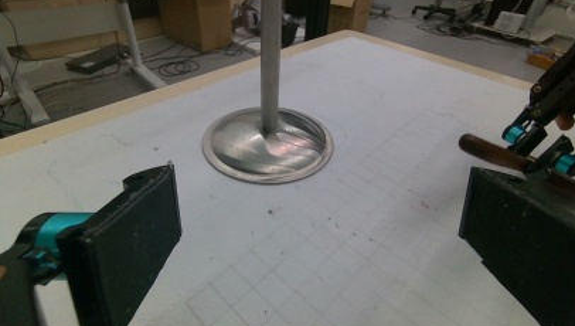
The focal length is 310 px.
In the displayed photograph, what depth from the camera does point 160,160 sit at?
0.324 meters

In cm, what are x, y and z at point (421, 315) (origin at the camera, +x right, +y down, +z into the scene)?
(9.2, 10.5, 21.0)

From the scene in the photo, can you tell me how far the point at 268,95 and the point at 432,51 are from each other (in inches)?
102.49

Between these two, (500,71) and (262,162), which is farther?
(500,71)

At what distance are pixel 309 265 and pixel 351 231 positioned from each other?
0.169 feet

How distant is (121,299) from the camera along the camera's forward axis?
0.203 ft

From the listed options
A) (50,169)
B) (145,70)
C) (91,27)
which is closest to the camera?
(50,169)

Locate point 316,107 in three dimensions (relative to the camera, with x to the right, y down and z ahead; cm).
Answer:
(4.1, -7.8, 42.9)

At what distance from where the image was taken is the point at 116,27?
1726 millimetres

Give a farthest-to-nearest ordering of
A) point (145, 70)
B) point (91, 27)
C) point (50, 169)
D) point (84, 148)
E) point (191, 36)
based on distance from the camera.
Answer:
point (191, 36) → point (145, 70) → point (91, 27) → point (84, 148) → point (50, 169)

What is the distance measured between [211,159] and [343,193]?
141 millimetres

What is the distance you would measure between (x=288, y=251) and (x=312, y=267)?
0.023 m

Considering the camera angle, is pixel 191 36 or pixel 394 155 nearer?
pixel 394 155

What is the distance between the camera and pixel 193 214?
0.270 metres

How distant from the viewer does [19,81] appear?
60.22 inches

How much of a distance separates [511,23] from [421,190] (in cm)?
329.5

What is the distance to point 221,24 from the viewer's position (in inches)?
86.27

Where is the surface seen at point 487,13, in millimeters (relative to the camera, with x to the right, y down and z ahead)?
(1881, -1403, 2848)

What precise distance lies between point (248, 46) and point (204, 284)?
89.11 inches

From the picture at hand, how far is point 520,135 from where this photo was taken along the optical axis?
270mm

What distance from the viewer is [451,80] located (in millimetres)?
530

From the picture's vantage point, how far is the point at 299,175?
1.025 feet

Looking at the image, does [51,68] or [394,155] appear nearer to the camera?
[394,155]
